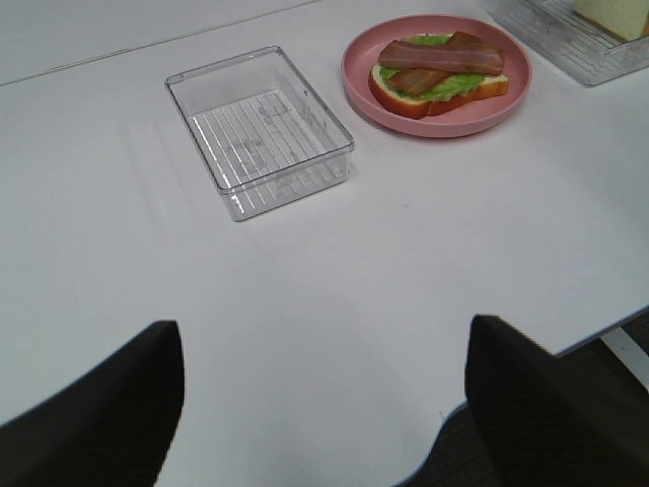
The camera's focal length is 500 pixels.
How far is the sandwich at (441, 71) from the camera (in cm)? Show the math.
Actual size ≈ 15.2 cm
Endpoints: (369, 87), (503, 59)
Size in pixels = sqrt((503 - 369)^2 + (87 - 59)^2) = 137 px
Depth = focal length * actual size / size in pixels = 500 * 15.2 / 137 = 55.5 cm
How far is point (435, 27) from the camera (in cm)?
62.9
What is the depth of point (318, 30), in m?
0.68
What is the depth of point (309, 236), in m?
0.45
